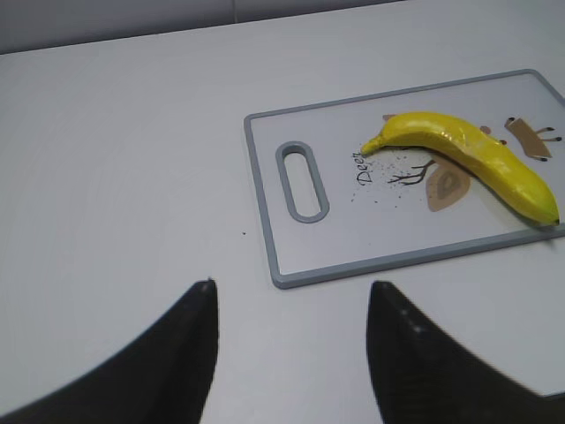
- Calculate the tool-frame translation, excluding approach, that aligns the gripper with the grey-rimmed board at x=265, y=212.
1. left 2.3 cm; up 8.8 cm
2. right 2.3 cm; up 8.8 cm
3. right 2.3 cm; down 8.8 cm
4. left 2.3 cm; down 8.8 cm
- 4
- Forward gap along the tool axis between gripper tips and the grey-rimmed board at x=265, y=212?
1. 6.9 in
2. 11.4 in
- 2
